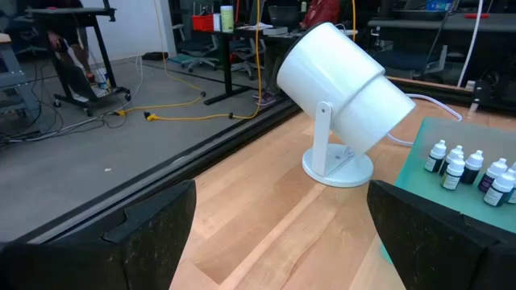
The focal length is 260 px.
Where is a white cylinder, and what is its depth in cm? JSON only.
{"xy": [328, 72], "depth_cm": 30.2}
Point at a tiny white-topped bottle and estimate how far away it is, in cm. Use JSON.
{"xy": [434, 161], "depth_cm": 37.3}
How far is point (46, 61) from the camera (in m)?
3.608
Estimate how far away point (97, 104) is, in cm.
287.4
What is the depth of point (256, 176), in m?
0.382
